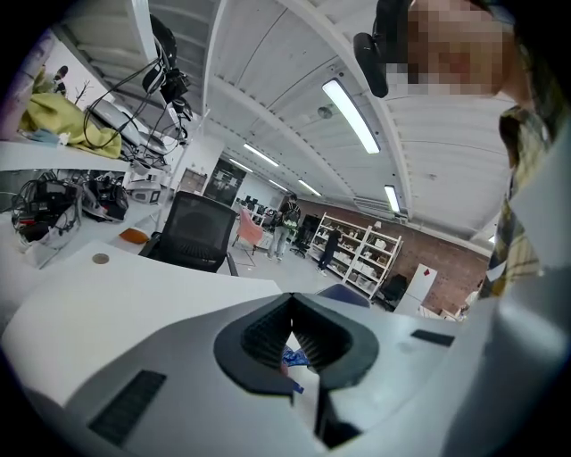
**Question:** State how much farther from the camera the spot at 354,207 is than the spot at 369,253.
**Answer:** Around 3.1 feet

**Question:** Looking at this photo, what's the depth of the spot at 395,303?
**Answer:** Around 9.0 feet

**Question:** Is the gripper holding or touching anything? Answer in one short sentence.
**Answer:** Something blue and white shows between the jaws, but it isn't clear whether they are touching it.

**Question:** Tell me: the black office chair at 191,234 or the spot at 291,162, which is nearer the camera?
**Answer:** The black office chair at 191,234

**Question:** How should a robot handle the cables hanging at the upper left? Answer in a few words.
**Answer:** Gently, without pulling or snagging them.

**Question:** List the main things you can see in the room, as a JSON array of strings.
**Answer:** ["black mesh chair", "white shelves", "ceiling lights", "tangled cables", "yellow-green cloth", "brick wall", "people", "white work surface"]

